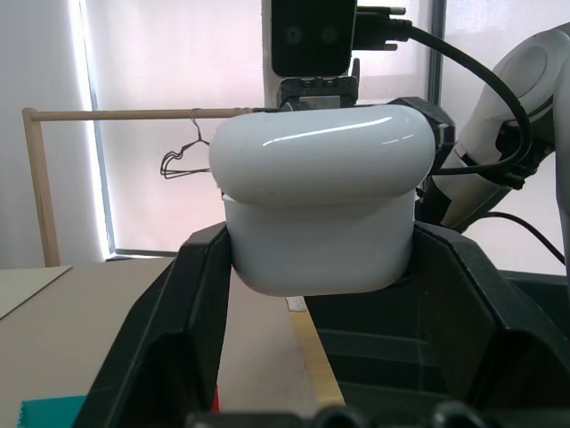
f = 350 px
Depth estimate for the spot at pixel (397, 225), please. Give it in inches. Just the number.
3.5
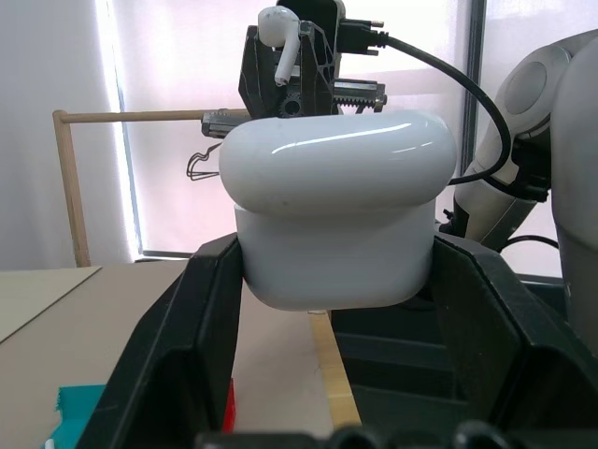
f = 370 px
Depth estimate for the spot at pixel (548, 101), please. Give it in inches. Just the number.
10.0
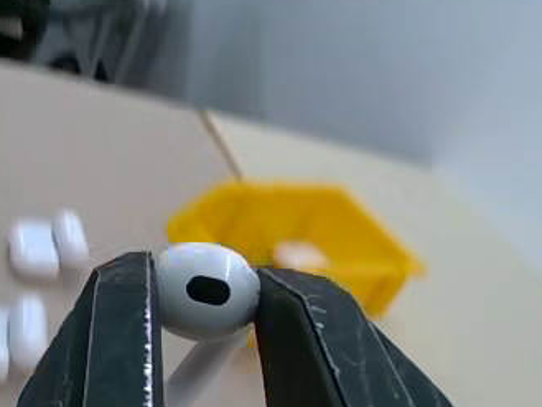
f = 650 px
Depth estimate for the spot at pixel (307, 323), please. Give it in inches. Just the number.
2.9
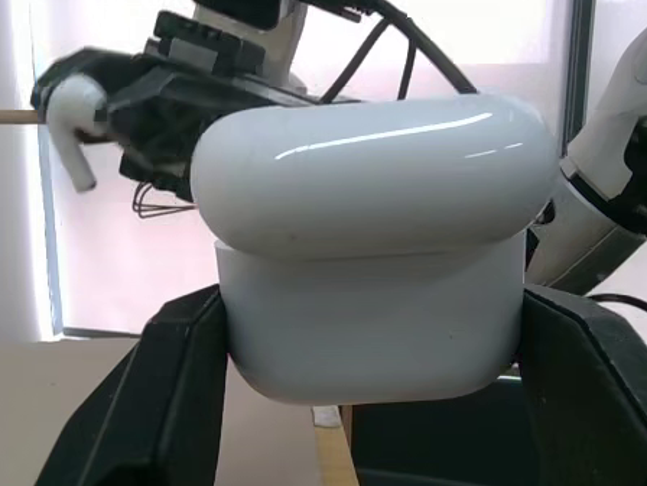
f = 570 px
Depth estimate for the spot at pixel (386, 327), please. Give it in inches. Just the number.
3.6
